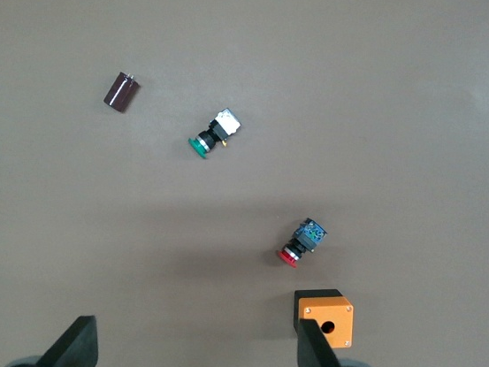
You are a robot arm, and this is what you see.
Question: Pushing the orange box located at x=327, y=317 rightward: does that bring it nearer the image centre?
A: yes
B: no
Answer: B

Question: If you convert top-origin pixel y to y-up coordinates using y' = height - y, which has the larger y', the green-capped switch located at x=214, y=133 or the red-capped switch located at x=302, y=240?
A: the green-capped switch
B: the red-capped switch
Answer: A

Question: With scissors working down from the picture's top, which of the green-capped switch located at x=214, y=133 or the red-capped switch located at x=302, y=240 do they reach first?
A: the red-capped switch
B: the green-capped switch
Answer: B

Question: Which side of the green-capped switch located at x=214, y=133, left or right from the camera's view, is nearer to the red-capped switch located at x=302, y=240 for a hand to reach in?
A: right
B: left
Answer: A

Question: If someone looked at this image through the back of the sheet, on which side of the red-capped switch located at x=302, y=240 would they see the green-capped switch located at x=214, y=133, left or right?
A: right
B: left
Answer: A

